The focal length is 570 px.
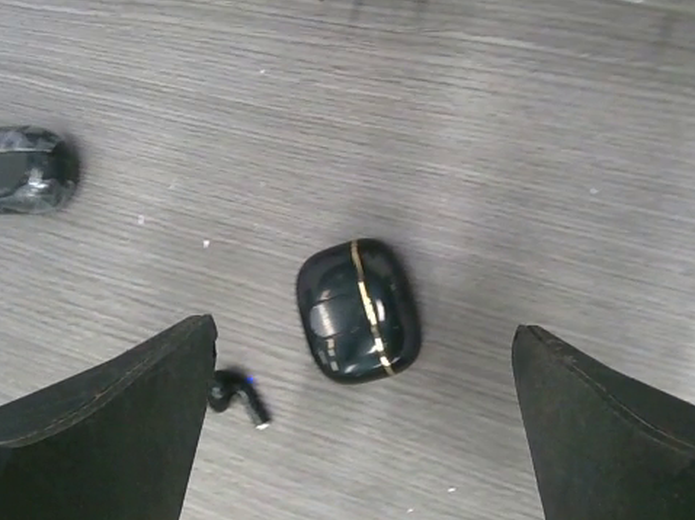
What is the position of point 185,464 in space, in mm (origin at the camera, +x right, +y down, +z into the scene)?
(-37, 47, 130)

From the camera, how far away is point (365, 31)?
0.24 m

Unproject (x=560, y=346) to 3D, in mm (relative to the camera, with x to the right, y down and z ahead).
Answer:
(46, 19, 121)

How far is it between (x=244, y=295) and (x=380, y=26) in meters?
0.12

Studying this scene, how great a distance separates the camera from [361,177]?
0.763 feet

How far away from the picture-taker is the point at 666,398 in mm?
91

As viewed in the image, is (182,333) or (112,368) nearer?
(112,368)

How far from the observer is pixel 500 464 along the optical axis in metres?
0.21

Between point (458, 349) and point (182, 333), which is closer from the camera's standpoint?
point (182, 333)

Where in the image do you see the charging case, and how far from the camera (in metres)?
(358,311), 0.206 metres

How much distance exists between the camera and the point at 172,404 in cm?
12.1

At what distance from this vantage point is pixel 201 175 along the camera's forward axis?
0.827 feet

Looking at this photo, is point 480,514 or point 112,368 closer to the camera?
point 112,368

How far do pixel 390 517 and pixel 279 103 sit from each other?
176 millimetres

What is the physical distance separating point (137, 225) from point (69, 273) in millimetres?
42

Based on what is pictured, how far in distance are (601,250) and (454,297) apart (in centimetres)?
5.7

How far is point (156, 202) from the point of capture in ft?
0.84

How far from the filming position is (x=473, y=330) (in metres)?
0.22
